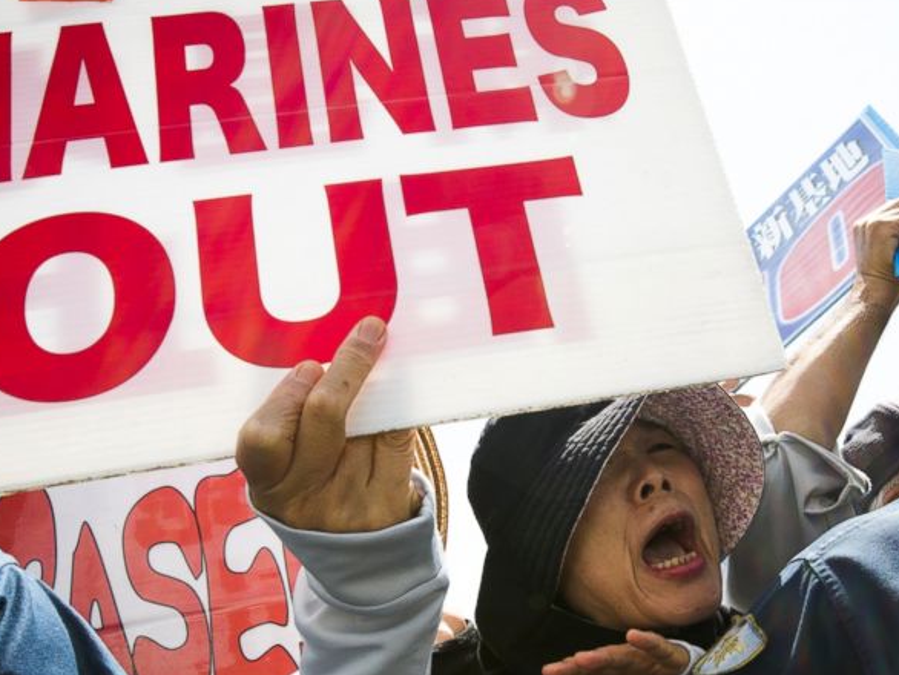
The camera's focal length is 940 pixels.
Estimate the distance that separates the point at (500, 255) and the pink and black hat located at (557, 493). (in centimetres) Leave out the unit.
31.2
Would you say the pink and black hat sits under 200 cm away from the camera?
yes
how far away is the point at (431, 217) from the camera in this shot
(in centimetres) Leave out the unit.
65.3
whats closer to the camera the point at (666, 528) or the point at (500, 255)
point at (500, 255)
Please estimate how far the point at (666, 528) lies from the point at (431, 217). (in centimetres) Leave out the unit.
51.0
